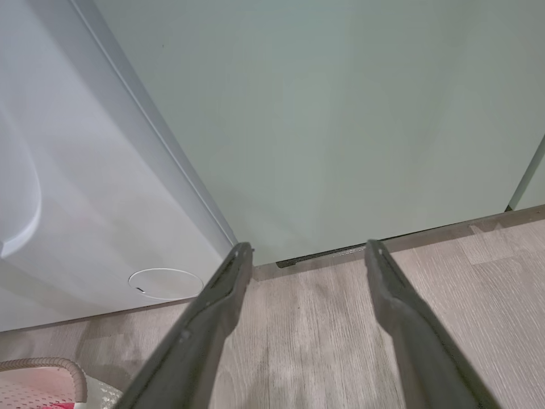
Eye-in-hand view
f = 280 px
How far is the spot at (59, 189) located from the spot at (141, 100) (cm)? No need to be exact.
Roughly 14 cm.
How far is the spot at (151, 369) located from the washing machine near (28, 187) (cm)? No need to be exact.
Roughly 36 cm.
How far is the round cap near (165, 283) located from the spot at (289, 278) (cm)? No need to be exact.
Roughly 21 cm.
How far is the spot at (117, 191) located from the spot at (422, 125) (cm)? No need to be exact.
Roughly 33 cm.
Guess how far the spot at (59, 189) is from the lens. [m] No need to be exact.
Roughly 0.30 m.
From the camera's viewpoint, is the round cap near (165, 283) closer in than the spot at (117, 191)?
No.
